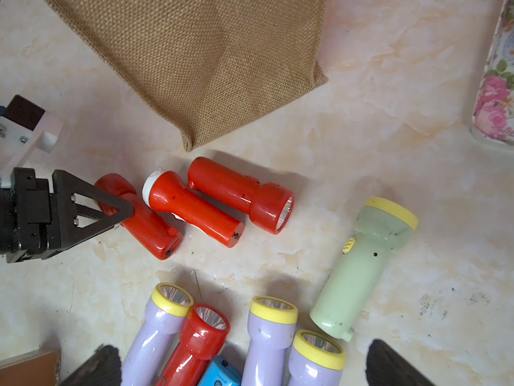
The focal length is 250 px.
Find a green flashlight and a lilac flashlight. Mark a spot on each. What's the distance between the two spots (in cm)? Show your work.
Green flashlight: pixel (386, 223), depth ≈ 21.8 cm
Lilac flashlight: pixel (273, 314), depth ≈ 22.8 cm
Offset across the image ≈ 12.3 cm
Depth offset = 22.8 − 21.8 = 1.0 cm
Distance = √(offset across the image² + depth offset²) = √(12.3² + 1.0²) = 12.3 cm
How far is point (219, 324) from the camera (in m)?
0.257
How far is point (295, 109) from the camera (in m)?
0.305
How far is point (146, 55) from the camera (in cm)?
20.6
